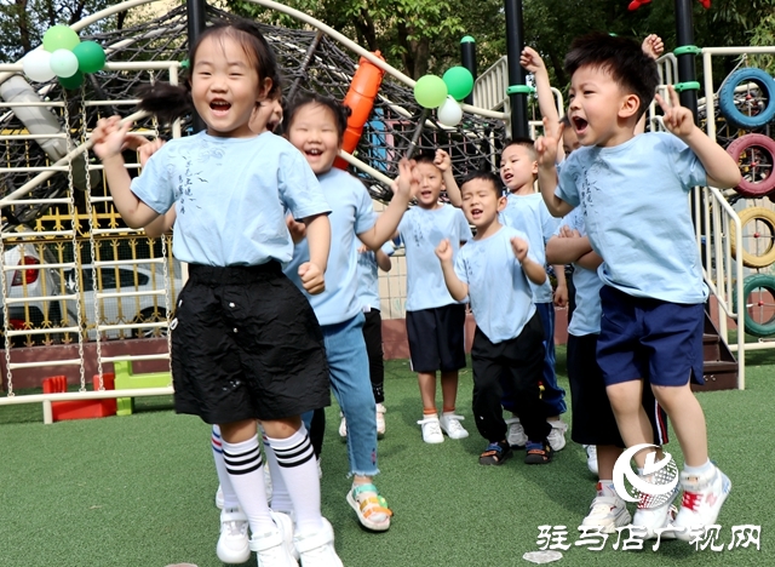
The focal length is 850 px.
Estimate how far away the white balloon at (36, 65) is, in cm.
586.7
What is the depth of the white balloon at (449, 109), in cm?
680.5
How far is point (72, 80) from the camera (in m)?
6.062
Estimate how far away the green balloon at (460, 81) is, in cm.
697.3
